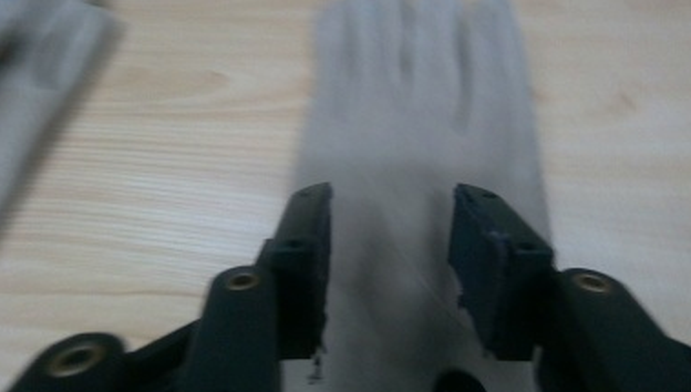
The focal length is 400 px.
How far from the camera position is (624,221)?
0.423 ft

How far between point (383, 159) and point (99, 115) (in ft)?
0.428

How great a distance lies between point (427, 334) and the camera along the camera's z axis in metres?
0.096

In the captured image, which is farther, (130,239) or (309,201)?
(130,239)

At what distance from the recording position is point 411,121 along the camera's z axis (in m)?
0.144

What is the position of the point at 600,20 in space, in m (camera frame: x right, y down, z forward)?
(0.115, -0.079, 0.176)

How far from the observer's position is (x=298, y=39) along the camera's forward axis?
188 millimetres

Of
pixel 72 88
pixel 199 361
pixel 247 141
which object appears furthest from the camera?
pixel 72 88

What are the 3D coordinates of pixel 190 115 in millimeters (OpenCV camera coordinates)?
(-66, -34, 170)

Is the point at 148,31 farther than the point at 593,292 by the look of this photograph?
Yes

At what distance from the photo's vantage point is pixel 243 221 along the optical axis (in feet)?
0.465

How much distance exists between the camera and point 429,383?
8.9 cm

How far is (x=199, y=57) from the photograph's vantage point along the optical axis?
189 mm

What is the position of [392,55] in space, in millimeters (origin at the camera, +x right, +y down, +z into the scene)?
(20, -59, 167)

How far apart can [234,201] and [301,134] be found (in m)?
0.037

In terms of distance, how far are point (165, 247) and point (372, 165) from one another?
7.8 cm

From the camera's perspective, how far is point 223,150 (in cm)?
15.9

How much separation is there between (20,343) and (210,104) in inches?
4.24

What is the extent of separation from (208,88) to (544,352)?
0.163 meters

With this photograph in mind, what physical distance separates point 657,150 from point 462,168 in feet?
0.253

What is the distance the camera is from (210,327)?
5.8 cm

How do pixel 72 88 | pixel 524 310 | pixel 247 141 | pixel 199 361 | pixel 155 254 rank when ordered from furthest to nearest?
pixel 72 88 → pixel 247 141 → pixel 155 254 → pixel 524 310 → pixel 199 361

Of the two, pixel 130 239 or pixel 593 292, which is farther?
pixel 130 239
